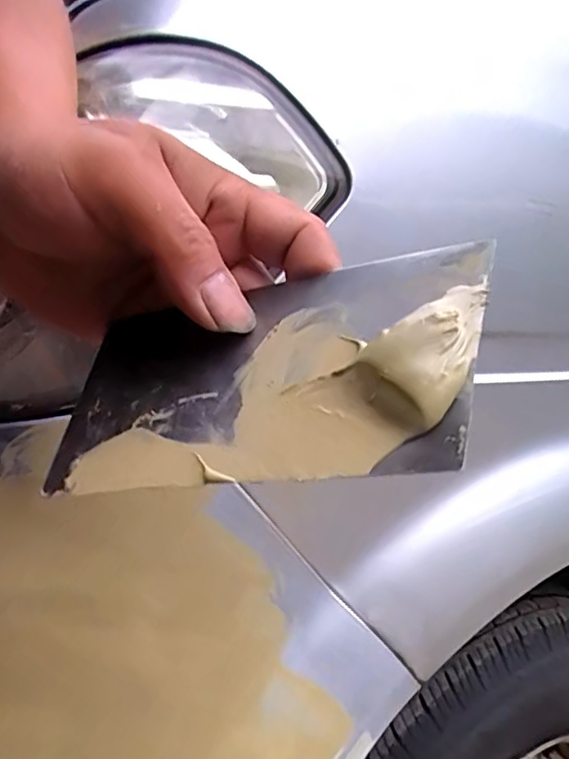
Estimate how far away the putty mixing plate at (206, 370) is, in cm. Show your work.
Opposite edges: (45, 492), (494, 243)
True span ≈ 15.5 cm
Apparent span = √((494 − 45)² + (492 − 243)²) = 513 px
Focal length ≈ 580 px
Distance from the camera = focal length × true span / apparent span = 580 × 15.5 / 513 = 17.5 cm
